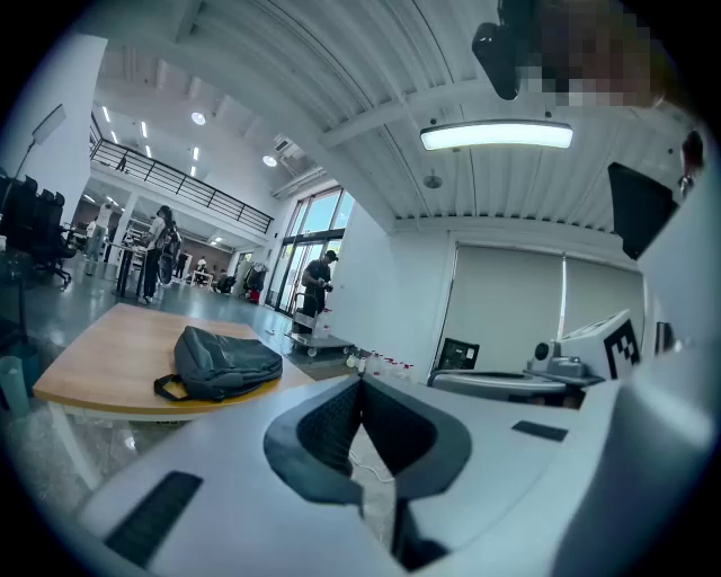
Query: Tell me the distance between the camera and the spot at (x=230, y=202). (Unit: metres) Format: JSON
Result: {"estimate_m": 5.00}
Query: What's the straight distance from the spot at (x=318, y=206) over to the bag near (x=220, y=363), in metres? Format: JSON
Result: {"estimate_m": 5.83}
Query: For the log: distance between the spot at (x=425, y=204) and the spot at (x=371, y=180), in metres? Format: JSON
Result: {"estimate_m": 0.90}
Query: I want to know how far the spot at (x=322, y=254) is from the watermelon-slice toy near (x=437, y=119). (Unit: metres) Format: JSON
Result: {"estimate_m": null}
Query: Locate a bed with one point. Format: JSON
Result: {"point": null}
